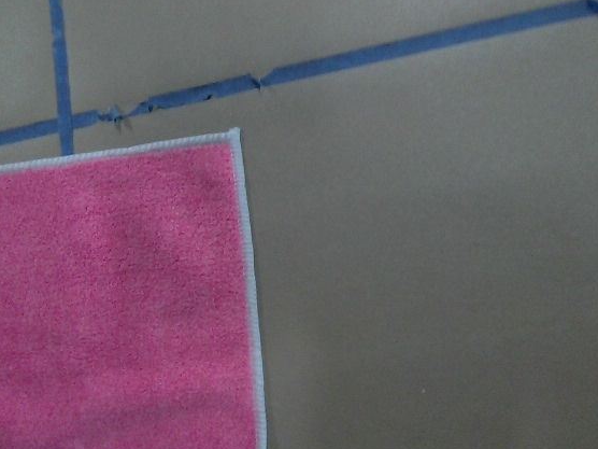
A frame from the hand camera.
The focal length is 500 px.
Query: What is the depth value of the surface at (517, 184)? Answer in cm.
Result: 25.8 cm
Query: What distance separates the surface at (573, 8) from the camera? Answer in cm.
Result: 26.1 cm
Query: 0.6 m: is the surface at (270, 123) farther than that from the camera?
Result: no
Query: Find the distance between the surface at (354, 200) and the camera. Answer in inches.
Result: 10.8 in
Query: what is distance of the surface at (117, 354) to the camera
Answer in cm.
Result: 29.1 cm
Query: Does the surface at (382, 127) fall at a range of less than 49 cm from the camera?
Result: yes
